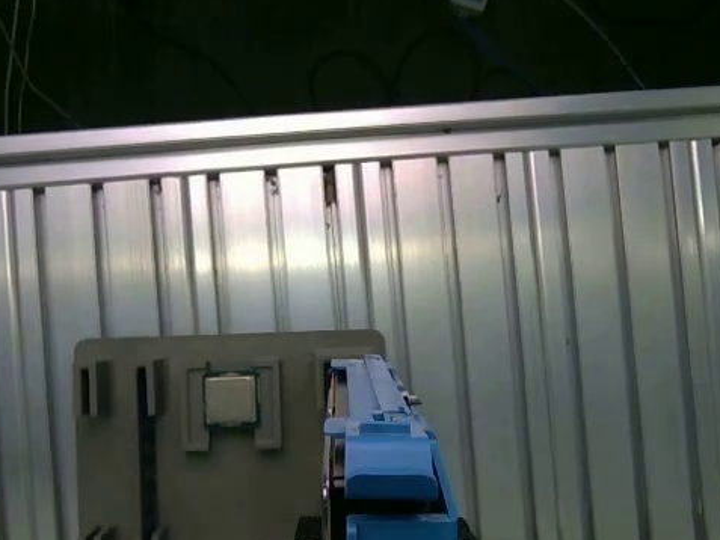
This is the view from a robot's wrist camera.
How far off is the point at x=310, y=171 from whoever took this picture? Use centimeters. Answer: 42.2 cm.
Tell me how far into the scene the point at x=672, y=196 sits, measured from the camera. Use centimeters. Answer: The camera is 44.0 cm from the point at x=672, y=196.
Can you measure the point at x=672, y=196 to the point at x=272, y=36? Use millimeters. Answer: I'd say 1035 mm.
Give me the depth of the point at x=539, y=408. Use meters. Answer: It's roughly 0.415 m from the lens.
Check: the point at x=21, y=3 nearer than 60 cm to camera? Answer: no
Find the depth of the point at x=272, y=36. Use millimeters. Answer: 1285 mm, roughly.
